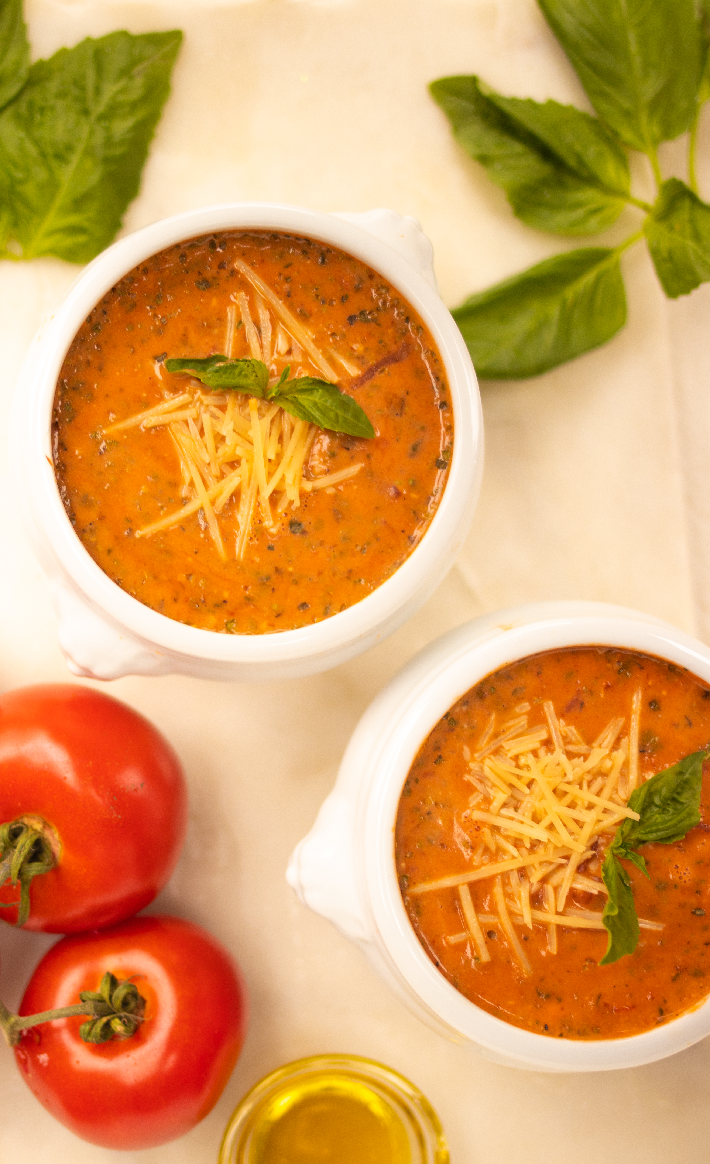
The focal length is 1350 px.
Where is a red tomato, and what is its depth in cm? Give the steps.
Location: (160, 1045)
Edge pixels: (69, 1127), (208, 934)
Size in pixels = √((208 − 69)² + (1127 − 934)²) = 238 px
True size ≈ 7.3 cm
Depth = focal length × true size ÷ size in pixels = 1350 × 7.3 ÷ 238 = 41.4 cm
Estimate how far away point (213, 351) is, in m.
0.375
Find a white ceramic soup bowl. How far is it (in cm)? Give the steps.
Location: (171, 643)
Edge pixels: (87, 674), (416, 223)
Size in pixels = √((416 − 87)² + (674 − 223)²) = 558 px
True size ≈ 15.5 cm
Depth = focal length × true size ÷ size in pixels = 1350 × 15.5 ÷ 558 = 37.5 cm
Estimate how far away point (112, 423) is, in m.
0.372
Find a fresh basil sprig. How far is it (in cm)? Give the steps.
Location: (653, 825)
Edge pixels: (600, 963), (693, 753)
Size in pixels = √((693 − 600)² + (963 − 753)²) = 230 px
True size ≈ 6.1 cm
Depth = focal length × true size ÷ size in pixels = 1350 × 6.1 ÷ 230 = 35.8 cm
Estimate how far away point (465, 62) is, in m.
0.468
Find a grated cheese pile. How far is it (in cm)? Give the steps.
Location: (542, 824)
Edge pixels: (484, 962), (638, 689)
Size in pixels = √((638 − 484)² + (962 − 689)²) = 313 px
True size ≈ 8.4 cm
Depth = focal length × true size ÷ size in pixels = 1350 × 8.4 ÷ 313 = 36.2 cm
